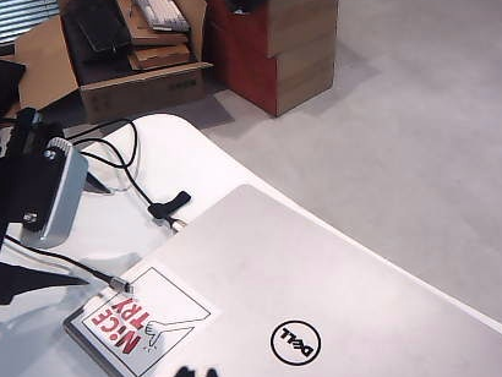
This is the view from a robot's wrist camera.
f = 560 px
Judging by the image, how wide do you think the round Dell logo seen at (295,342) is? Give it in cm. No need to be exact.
4

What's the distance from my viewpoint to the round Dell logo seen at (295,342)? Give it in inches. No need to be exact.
18

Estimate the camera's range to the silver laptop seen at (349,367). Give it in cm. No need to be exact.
43

